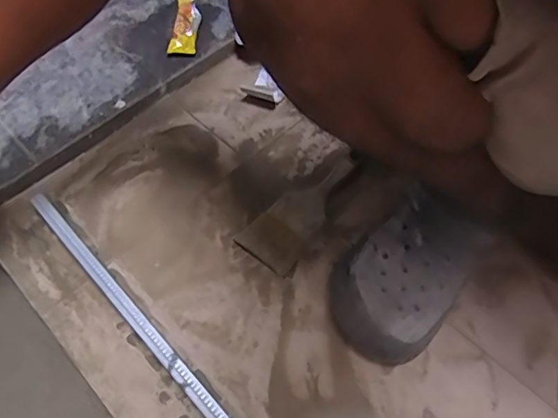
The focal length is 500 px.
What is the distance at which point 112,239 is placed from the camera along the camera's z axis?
56.7 centimetres

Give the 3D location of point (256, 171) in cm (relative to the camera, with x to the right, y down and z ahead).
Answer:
(-3.0, -4.6, 61.7)

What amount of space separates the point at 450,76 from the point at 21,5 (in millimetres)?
299

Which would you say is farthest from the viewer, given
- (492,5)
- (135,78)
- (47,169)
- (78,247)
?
(135,78)

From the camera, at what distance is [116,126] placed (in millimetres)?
652

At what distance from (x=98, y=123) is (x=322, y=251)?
33.6cm

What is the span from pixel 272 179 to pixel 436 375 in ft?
0.92

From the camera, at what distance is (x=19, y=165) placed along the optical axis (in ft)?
2.00

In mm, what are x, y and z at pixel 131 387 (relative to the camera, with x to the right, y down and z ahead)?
(-144, 175, 467)

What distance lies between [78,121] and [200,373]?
1.207ft

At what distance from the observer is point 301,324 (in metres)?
0.50

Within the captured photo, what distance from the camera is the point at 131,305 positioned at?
48.3cm

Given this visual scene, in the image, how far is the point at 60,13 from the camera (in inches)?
14.62

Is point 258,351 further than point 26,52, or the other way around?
point 258,351

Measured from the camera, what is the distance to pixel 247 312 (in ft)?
1.68

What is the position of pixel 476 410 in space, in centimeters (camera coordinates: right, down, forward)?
(17.5, 18.1, 45.0)

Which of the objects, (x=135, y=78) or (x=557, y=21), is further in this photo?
(x=135, y=78)

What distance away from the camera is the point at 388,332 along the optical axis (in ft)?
1.46

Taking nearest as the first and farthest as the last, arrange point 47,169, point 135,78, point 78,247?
1. point 78,247
2. point 47,169
3. point 135,78

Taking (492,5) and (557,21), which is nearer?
(492,5)

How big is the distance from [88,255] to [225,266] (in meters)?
0.15

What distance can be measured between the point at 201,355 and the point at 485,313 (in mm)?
286

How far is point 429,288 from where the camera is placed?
1.523 ft
